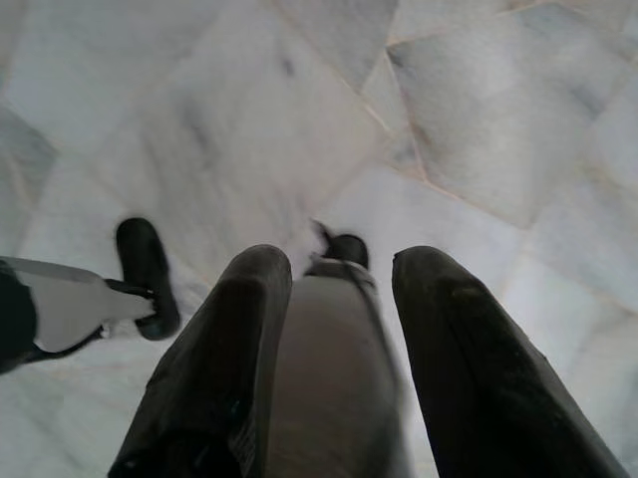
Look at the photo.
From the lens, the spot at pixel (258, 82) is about 24.0in away.
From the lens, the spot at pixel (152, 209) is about 25.1in away.
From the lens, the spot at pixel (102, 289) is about 17.8in away.
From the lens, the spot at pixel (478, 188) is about 23.7in away.
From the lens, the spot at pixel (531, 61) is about 23.0in away.
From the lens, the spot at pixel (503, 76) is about 23.1in away.
